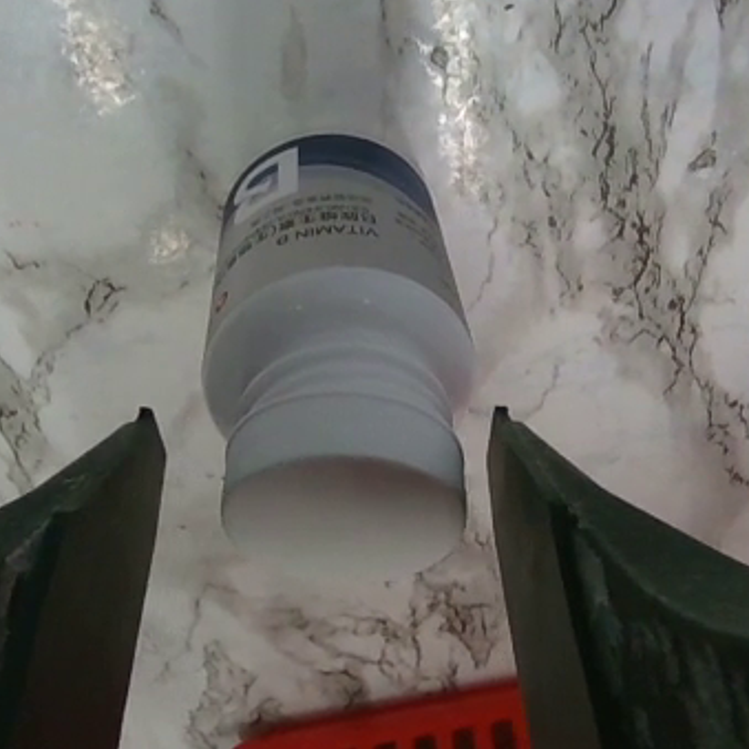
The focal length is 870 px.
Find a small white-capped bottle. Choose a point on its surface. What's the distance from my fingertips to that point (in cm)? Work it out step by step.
Where the fingertips would meet: pixel (323, 435), depth ≈ 14.9 cm
Small white-capped bottle: pixel (332, 350), depth ≈ 13.7 cm
Ahead = object depth - fingertip depth = 13.7 - 14.9 = -1.2 cm
Right of the fingertips ≈ 0.2 cm
Down from the fingertips ≈ -1.5 cm
Straight-line distance = √(ahead² + right² + down²) = √((-1.2)² + 0.2² + (-1.5)²) = 1.9 cm
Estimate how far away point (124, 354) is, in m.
0.230
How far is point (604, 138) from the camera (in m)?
0.202
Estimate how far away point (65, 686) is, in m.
0.093
